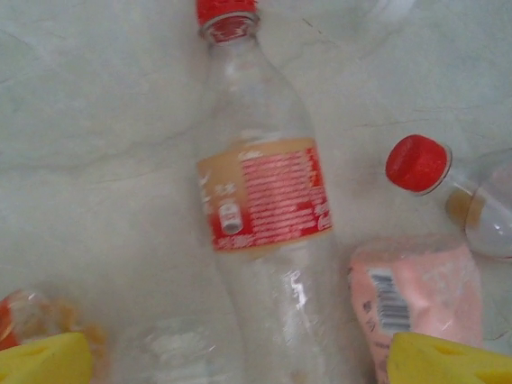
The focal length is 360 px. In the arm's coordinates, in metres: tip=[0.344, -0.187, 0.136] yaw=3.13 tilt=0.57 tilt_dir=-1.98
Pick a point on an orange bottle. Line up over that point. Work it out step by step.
Orange bottle: pixel (7, 329)
Where the gripper would land: (190, 292)
Offset right in the picture ≈ -0.078 m
Offset up in the picture ≈ -0.005 m
Picture right, in the arm's axes = (cos(yaw), sin(yaw)) = (cos(3.13), sin(3.13)) = (-1.000, 0.012)
Picture up, in the arm's axes = (-sin(yaw), cos(yaw)) = (-0.012, -1.000)
Move = offset right · picture right + offset up · picture up = -0.078 · (-1.000, 0.012) + (-0.005) · (-0.012, -1.000) = (0.078, 0.004) m
New position = tip + move = (0.344, -0.187) + (0.078, 0.004) = (0.422, -0.183) m
Length of the move = √(0.078² + 0.004²) = 0.078 m
Already lined up (within 0.02 m)? 0.078 ≥ 0.02, so no
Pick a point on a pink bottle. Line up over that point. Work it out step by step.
Pink bottle: pixel (417, 302)
Where the gripper would land: (190, 292)
Offset right in the picture ≈ 0.101 m
Offset up in the picture ≈ -0.002 m
Picture right, in the arm's axes = (cos(yaw), sin(yaw)) = (cos(3.13), sin(3.13)) = (-1.000, 0.012)
Picture up, in the arm's axes = (-sin(yaw), cos(yaw)) = (-0.012, -1.000)
Move = offset right · picture right + offset up · picture up = 0.101 · (-1.000, 0.012) + (-0.002) · (-0.012, -1.000) = (-0.101, 0.003) m
New position = tip + move = (0.344, -0.187) + (-0.101, 0.003) = (0.243, -0.184) m
Length of the move = √((-0.101)² + 0.003²) = 0.101 m
Already lined up (within 0.02 m)? 0.101 ≥ 0.02, so no
